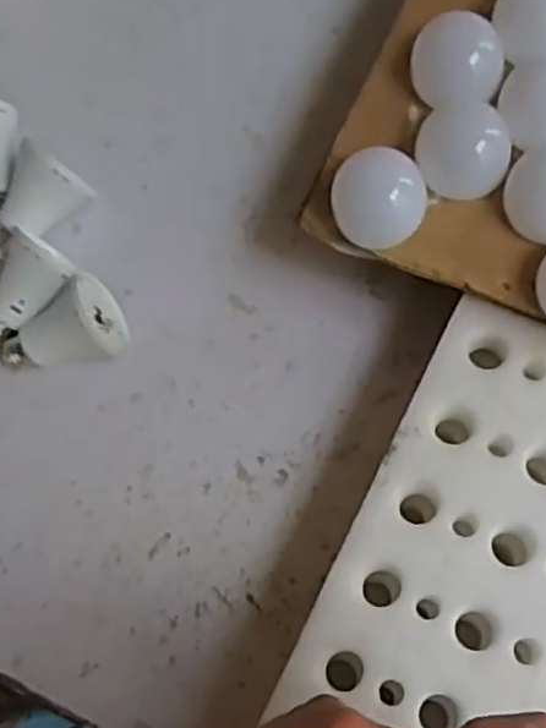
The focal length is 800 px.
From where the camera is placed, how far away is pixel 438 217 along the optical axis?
0.58 meters

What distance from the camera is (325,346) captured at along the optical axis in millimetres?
668

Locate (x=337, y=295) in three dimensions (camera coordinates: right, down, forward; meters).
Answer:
(0.056, -0.052, 0.684)

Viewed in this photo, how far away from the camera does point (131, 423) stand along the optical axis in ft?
2.17

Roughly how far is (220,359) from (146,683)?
10.32 inches

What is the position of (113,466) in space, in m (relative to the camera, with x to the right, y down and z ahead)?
(-0.124, 0.086, 0.649)

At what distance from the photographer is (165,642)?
59.0 centimetres

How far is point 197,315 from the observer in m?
0.69

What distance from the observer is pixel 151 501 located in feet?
2.08

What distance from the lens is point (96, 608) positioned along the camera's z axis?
0.60 m

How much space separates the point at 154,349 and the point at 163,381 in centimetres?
2.8

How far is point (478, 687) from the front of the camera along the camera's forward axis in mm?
482

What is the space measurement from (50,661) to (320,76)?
54.3 cm

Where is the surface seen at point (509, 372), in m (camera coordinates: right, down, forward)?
(0.171, 0.008, 0.570)

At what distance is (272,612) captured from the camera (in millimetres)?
589

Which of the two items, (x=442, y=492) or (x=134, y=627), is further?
(x=134, y=627)

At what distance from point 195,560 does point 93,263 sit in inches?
10.53

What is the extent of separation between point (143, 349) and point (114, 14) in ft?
1.07

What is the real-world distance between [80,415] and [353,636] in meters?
0.29
